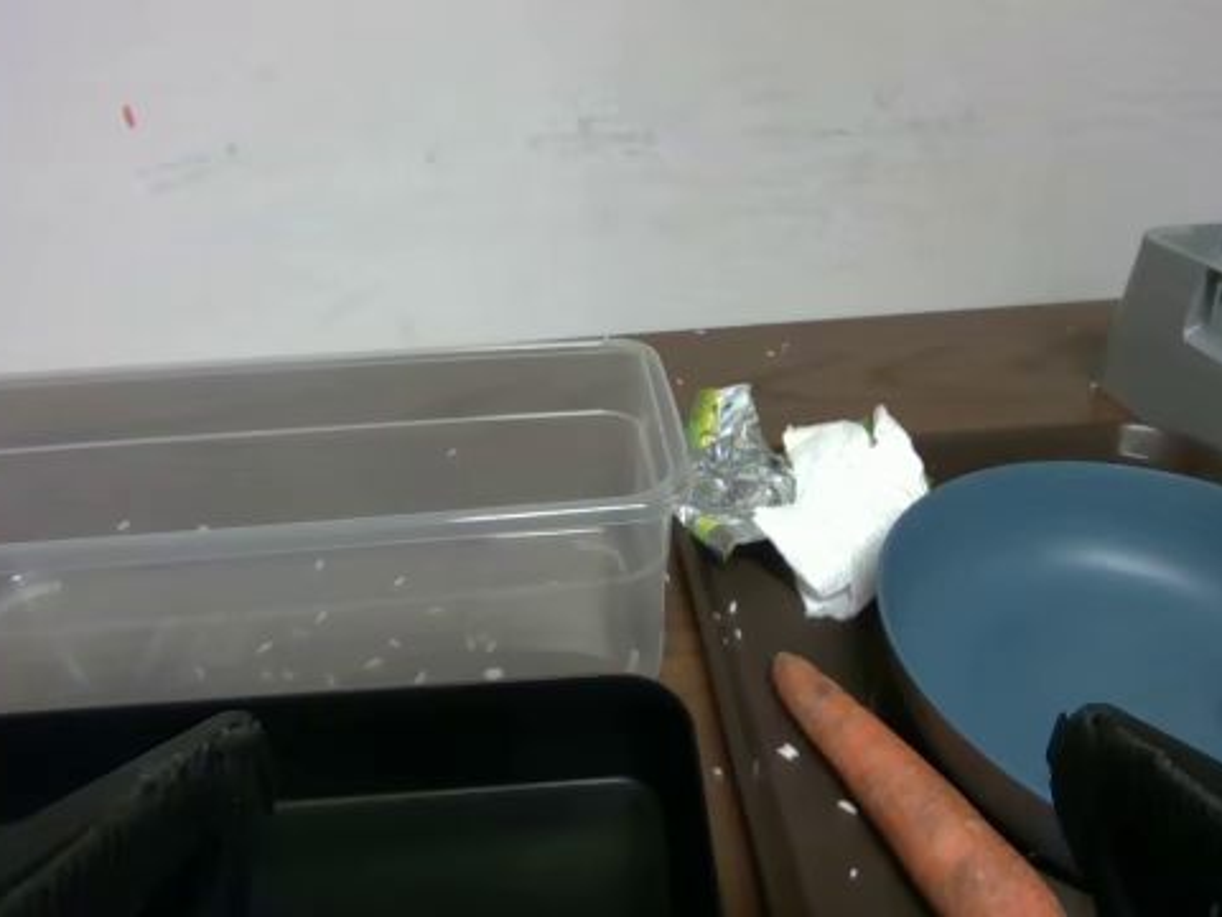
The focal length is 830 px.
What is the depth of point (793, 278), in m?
0.621
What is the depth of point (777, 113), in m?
0.560
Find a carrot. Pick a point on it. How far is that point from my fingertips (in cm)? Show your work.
Where the fingertips would meet: at (657, 752), depth ≈ 9.5 cm
Carrot: at (973, 877), depth ≈ 22.3 cm
Forward = object depth - fingertip depth = 22.3 - 9.5 = 12.8 cm
Right of the fingertips ≈ 8.5 cm
Down from the fingertips ≈ 8.0 cm
Straight-line distance = √(forward² + right² + down²) = √(12.8² + 8.5² + 8.0²) = 17.3 cm
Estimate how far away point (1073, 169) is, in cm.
61.6
